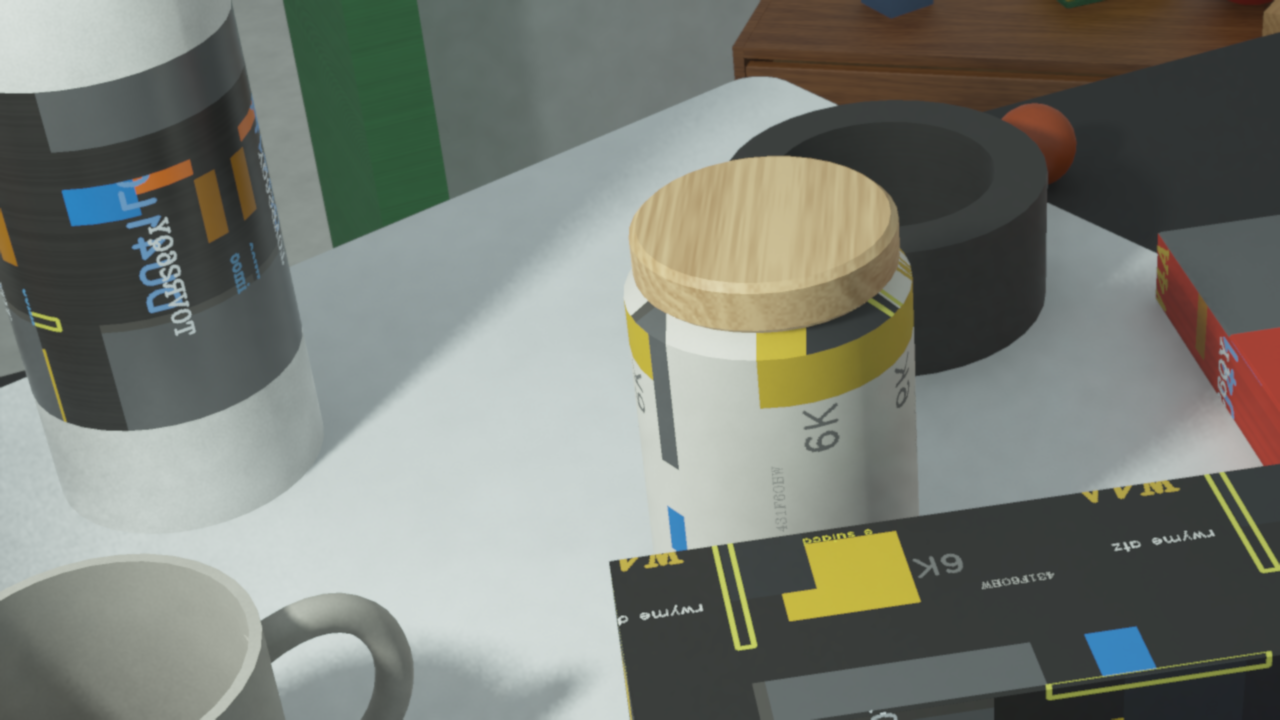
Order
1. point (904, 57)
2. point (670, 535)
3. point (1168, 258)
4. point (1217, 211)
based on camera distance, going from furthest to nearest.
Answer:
point (904, 57), point (1217, 211), point (1168, 258), point (670, 535)

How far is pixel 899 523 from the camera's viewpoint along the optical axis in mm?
519

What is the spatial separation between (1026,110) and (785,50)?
0.974 meters

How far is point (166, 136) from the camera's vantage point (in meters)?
0.600

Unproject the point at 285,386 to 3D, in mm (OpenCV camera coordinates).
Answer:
(-113, 8, 667)

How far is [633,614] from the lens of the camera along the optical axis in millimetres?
500

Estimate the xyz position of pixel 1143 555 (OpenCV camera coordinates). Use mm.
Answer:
(120, 47, 500)

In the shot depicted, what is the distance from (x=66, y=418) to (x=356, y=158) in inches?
49.39

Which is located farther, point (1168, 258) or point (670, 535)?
point (1168, 258)

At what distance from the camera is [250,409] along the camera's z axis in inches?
25.82

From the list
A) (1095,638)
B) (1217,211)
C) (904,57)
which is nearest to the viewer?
(1095,638)

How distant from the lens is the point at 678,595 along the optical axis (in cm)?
50.4

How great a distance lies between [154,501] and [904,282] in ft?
0.831

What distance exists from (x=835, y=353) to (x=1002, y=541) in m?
0.066

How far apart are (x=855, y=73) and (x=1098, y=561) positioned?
4.128 ft

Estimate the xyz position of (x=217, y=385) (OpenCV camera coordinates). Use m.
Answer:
(-0.130, 0.008, 0.644)

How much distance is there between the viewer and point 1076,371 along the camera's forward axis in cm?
69.3

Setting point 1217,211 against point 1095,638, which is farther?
point 1217,211

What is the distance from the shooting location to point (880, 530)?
518 mm

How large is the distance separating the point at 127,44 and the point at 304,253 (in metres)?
2.092

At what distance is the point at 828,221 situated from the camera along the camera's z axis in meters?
0.551

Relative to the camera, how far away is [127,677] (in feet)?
1.761
